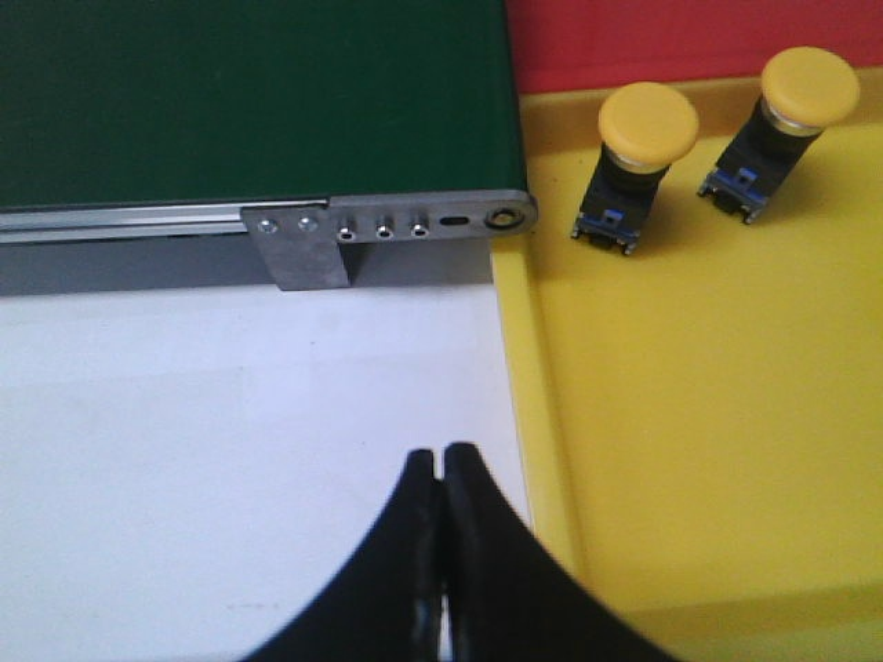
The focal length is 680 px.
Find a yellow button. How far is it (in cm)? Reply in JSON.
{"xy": [807, 83], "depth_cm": 26.8}
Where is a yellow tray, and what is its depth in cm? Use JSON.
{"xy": [697, 375], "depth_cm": 30.1}
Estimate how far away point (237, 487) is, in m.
0.285
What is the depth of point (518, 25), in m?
0.379
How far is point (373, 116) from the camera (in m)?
0.271
